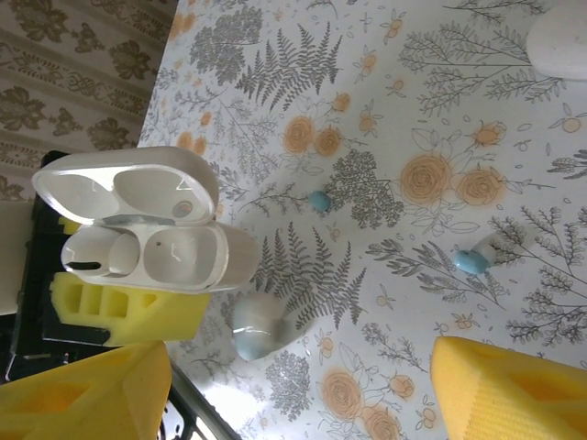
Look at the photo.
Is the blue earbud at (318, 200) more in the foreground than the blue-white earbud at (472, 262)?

No.

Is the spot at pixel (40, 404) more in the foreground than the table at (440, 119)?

Yes.

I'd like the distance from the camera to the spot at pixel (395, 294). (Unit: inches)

11.3

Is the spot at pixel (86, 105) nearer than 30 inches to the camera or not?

Yes.

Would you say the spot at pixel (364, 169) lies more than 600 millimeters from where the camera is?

No.

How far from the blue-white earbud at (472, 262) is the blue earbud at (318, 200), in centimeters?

14.4

